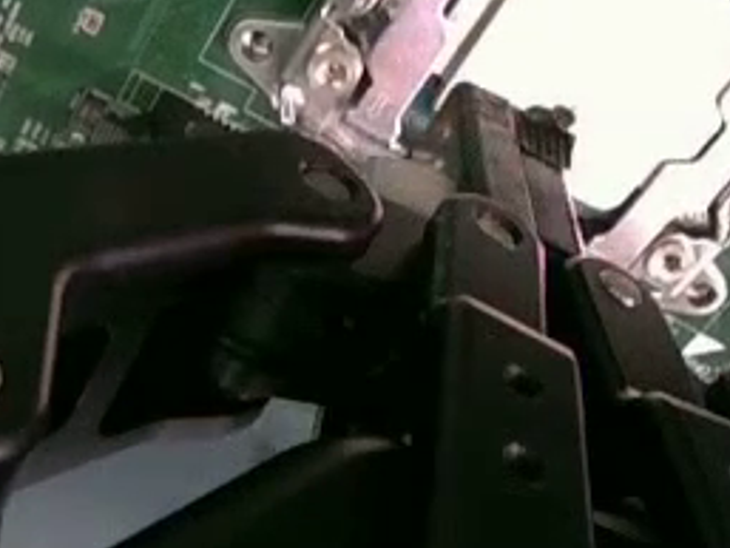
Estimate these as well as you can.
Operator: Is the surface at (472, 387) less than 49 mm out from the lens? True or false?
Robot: false
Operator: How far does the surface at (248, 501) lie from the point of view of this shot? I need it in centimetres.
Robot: ~8.0 cm
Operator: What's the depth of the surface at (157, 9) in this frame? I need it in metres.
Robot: ~0.184 m
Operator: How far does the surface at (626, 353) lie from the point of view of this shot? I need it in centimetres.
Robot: ~11.2 cm
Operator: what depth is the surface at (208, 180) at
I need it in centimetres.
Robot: ~10.3 cm
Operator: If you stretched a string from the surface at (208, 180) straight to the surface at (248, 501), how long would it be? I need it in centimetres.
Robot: ~3.4 cm
